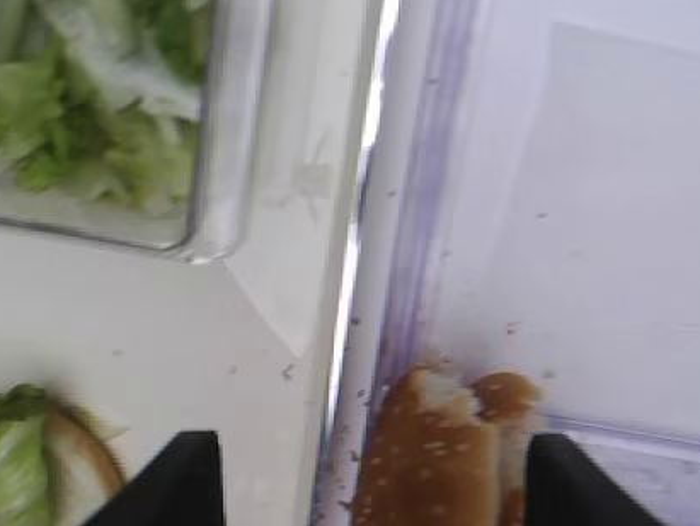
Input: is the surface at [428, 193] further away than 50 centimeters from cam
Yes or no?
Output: No.
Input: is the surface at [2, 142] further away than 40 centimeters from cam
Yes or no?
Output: No.
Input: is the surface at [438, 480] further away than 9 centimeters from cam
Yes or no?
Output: Yes.
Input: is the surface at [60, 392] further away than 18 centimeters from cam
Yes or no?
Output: Yes.
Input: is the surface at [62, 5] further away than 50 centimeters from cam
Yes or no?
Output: No.
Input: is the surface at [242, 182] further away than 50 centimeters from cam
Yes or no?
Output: No.
